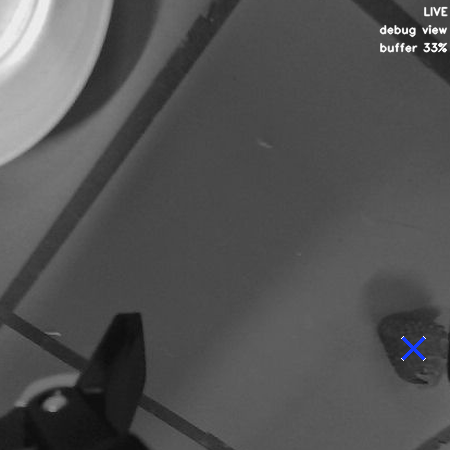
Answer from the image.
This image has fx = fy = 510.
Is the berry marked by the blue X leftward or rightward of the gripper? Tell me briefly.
Right, that's it.
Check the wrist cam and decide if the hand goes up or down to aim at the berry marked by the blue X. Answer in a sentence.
It has to go down to point at the berry marked by the blue X.
